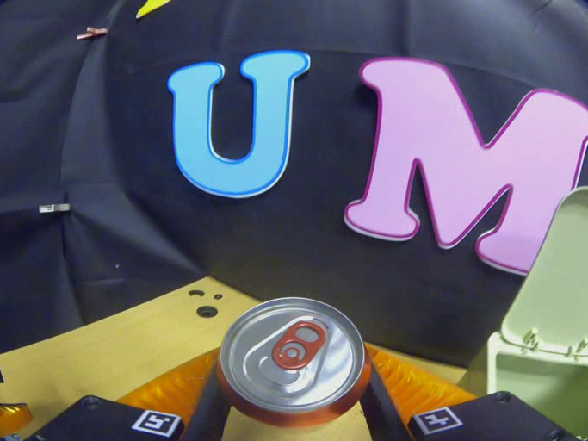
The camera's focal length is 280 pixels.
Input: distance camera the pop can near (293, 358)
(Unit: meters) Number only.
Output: 0.087
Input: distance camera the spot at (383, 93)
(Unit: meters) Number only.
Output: 0.332
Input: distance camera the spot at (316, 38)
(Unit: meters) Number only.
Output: 0.343
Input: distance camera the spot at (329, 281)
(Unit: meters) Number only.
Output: 0.518
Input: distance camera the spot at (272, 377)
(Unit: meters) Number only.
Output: 0.082
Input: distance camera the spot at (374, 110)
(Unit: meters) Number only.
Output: 0.349
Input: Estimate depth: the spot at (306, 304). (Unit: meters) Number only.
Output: 0.105
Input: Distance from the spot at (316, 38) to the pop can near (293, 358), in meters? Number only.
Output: 0.459
